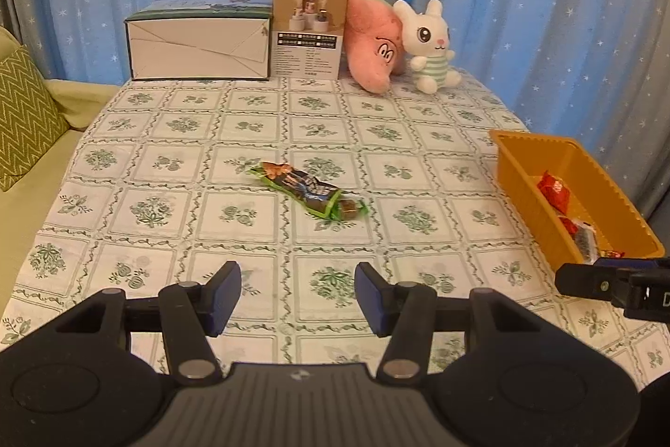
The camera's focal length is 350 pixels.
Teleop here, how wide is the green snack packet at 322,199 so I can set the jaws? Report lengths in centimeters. ~3.5 cm.
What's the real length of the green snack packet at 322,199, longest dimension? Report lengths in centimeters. ~13.4 cm.
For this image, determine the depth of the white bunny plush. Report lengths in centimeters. ~58.6 cm.
